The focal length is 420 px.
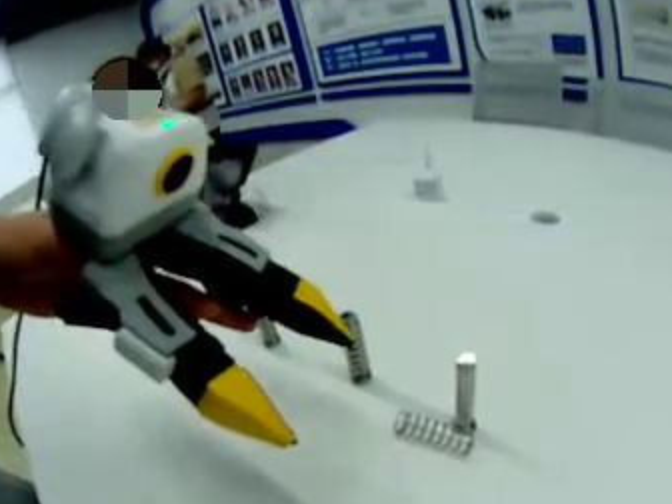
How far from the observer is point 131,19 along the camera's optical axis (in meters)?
3.98

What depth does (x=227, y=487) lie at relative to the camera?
227mm

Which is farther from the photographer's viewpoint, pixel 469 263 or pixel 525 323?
pixel 469 263

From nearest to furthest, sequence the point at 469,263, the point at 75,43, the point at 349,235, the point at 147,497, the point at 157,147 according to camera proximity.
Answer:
the point at 157,147
the point at 147,497
the point at 469,263
the point at 349,235
the point at 75,43

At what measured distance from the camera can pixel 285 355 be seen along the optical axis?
1.110ft

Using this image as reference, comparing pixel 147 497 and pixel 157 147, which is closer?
pixel 157 147

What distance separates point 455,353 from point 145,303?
0.22 metres

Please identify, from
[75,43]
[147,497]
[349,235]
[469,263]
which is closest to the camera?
[147,497]

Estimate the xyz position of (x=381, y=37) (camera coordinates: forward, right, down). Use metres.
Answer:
(2.352, 0.277, -1.347)

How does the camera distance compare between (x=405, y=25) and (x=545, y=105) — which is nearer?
(x=545, y=105)

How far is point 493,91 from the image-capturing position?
183.3cm

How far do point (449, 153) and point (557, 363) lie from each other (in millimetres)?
608

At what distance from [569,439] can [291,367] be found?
0.705 feet

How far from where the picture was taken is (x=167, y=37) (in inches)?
148.95

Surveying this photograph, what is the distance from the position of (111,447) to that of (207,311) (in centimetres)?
16.0

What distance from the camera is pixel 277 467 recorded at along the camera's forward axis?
9.32 inches

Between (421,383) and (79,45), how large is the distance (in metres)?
5.05

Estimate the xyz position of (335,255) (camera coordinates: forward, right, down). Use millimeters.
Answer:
(487, -1, 3)

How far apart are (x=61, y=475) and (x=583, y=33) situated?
7.479 feet

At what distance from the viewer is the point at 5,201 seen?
10.764 feet

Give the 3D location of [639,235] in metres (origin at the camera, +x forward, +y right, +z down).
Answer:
(0.413, 0.362, -0.043)

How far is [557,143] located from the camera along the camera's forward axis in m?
0.81

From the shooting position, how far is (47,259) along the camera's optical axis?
0.599 feet
